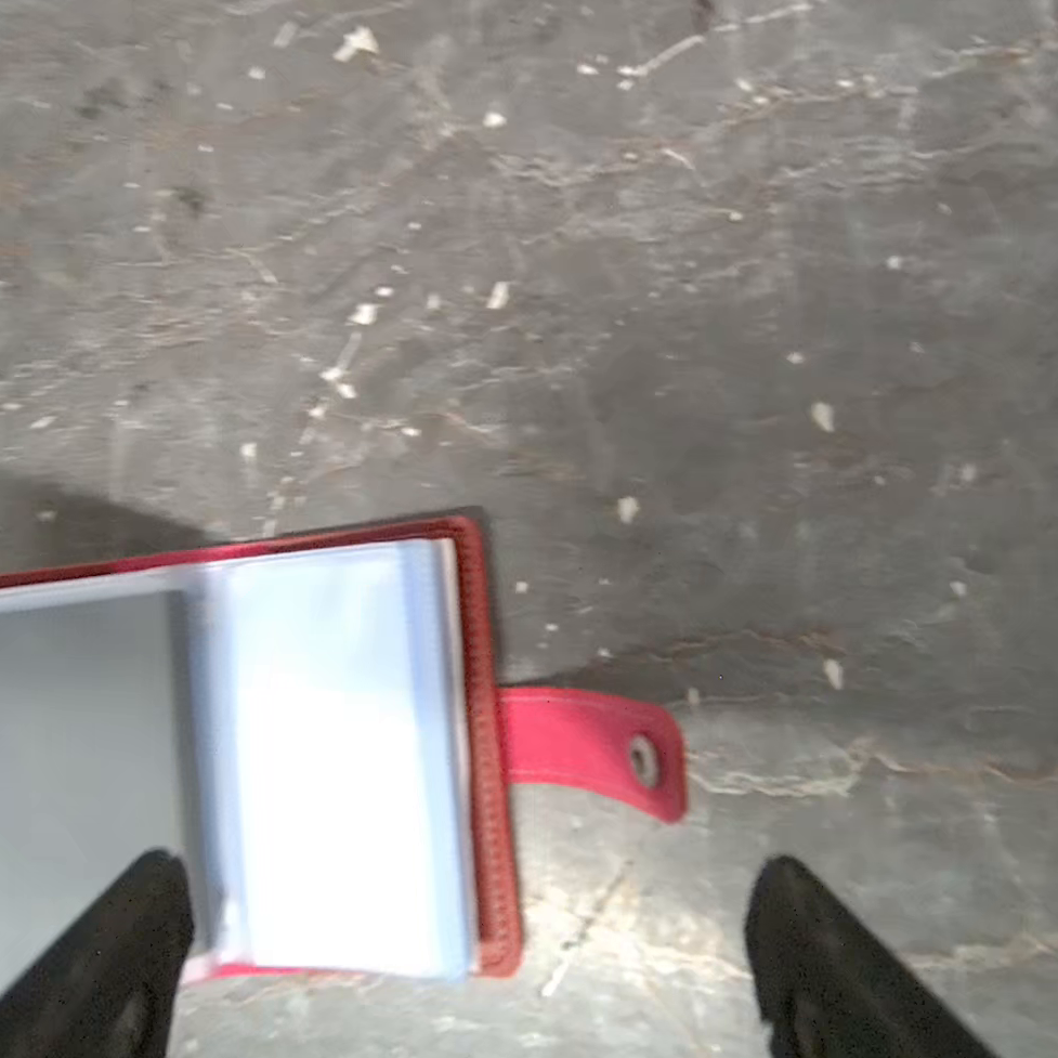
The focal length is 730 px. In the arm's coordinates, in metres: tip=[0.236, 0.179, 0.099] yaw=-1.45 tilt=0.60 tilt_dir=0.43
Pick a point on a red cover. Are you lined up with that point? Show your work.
Red cover: at (549, 735)
Spot straight below the gripper: (540, 721)
Error right in the picture ≈ 0.003 m
Error up in the picture ≈ -0.003 m
Picture right, in the arm's axes = (cos(yaw), sin(yaw)) = (cos(-1.45), sin(-1.45)) = (0.121, -0.993)
Picture up, in the arm's axes = (-sin(yaw), cos(yaw)) = (0.993, 0.121)
Move = error right · picture right + error up · picture up = 0.003 · (0.121, -0.993) + (-0.003) · (0.993, 0.121) = (-0.003, -0.003) m
New position = tip + move = (0.236, 0.179) + (-0.003, -0.003) = (0.233, 0.176) m
Distance to move = √((-0.003)² + (-0.003)²) = 0.004 m
Lined up (within 0.02 m)? 0.004 < 0.02, so yes
